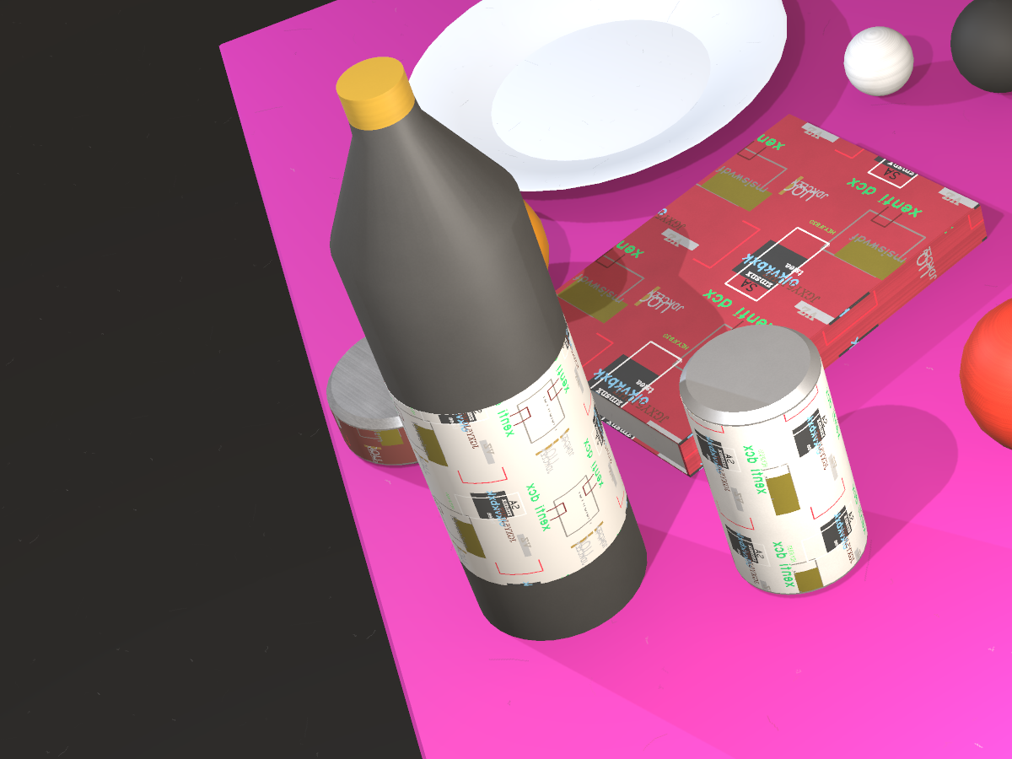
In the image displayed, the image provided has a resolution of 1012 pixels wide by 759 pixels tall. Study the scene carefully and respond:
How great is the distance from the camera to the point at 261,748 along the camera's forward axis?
2.597 m

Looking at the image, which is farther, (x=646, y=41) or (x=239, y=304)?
(x=239, y=304)

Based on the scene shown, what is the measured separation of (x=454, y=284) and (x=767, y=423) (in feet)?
0.518

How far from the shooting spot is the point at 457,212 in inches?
43.93

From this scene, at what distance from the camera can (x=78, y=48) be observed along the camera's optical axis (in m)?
3.693

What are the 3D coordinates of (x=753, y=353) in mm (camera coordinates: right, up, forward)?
(113, 12, 1194)

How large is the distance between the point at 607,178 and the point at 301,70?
11.90 inches

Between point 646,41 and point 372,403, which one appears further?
point 646,41

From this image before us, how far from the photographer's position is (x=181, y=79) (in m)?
3.555

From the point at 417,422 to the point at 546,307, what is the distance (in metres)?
0.080

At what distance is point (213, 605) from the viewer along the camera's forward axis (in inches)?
108.99

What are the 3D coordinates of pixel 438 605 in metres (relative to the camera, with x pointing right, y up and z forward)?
(-0.034, -0.113, 1.307)

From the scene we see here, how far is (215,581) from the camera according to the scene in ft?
9.173

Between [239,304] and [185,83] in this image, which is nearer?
[239,304]

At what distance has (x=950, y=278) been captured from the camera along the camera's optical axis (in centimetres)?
138.0

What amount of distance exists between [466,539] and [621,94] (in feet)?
1.415

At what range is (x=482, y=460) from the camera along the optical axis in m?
1.188
